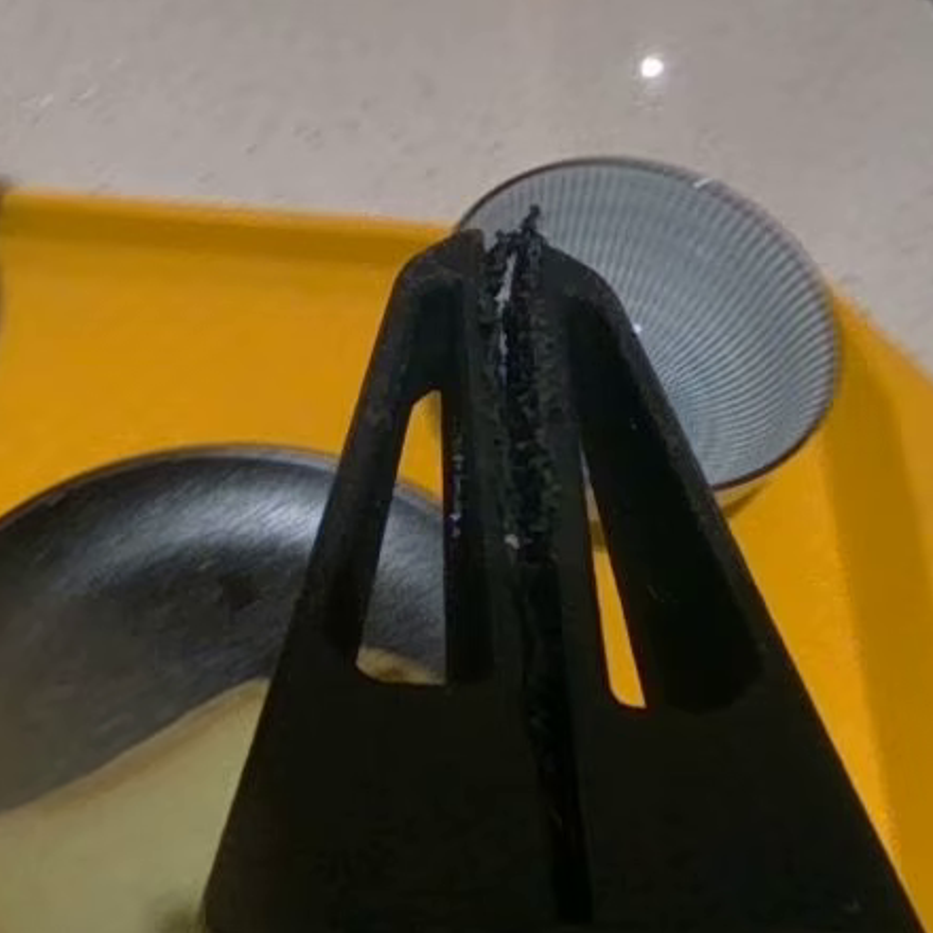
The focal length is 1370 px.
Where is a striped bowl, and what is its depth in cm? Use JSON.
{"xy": [692, 255], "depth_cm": 41.9}
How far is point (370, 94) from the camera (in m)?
0.505
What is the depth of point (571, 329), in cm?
10.8
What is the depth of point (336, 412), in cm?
42.8
